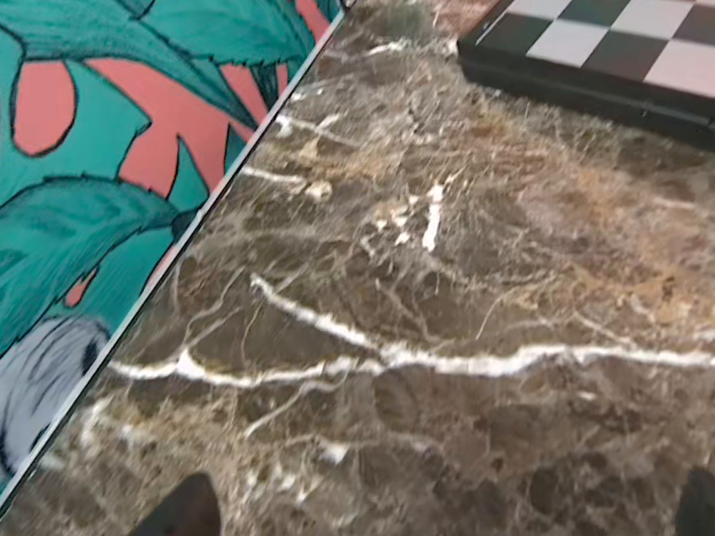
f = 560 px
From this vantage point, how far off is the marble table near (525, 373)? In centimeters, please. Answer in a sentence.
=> In camera coordinates, the marble table near (525, 373) has a depth of 21.2 centimeters.
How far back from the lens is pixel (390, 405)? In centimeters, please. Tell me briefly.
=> Looking through the camera, pixel (390, 405) is about 22.7 centimeters away.
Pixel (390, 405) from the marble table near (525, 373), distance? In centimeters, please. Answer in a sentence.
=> The segment joining pixel (390, 405) and the marble table near (525, 373) has a length of 5.3 centimeters.
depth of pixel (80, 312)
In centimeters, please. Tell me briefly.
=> Pixel (80, 312) has a depth from the camera of 35.1 centimeters.
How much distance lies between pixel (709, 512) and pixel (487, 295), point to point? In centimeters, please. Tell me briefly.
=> Going straight from pixel (709, 512) to pixel (487, 295) covers 15.7 centimeters.
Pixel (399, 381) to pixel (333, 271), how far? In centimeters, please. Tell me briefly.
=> As the crow flies, pixel (399, 381) to pixel (333, 271) is 6.7 centimeters.
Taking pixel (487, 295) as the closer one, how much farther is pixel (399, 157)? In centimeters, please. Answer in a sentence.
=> Subtracting the depth of pixel (487, 295) from that of pixel (399, 157) gives 6.9 centimeters.
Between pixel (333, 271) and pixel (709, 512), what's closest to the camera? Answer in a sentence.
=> In this photo, of pixel (333, 271) and pixel (709, 512), the one closer to the camera is pixel (709, 512).
